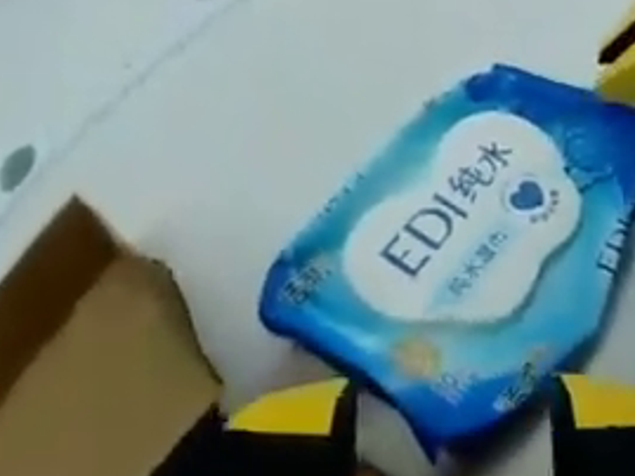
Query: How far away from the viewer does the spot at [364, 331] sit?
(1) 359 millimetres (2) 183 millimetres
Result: 2
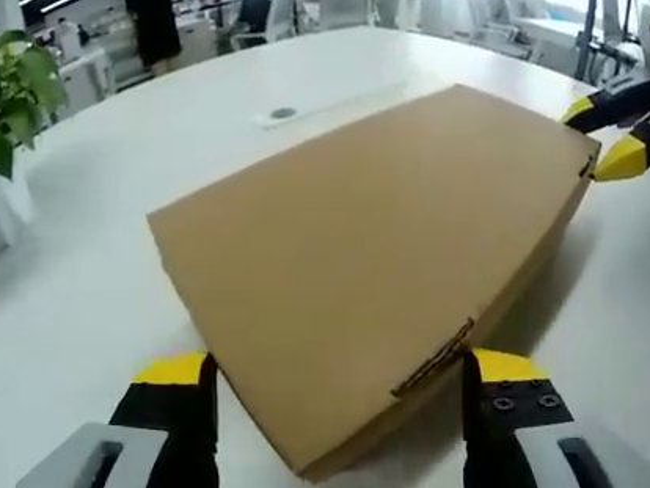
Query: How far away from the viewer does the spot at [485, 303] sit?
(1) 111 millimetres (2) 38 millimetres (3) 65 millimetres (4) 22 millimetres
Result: 1
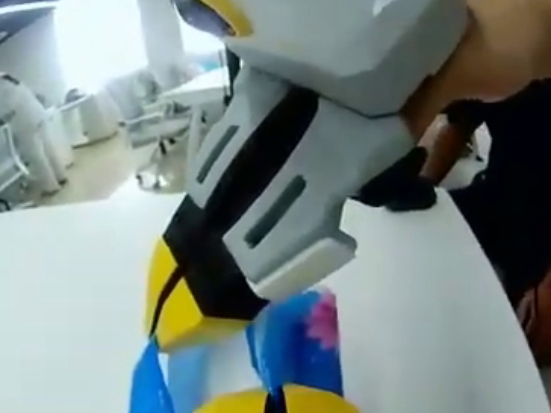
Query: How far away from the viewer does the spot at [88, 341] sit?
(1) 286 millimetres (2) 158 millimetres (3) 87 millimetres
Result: 1
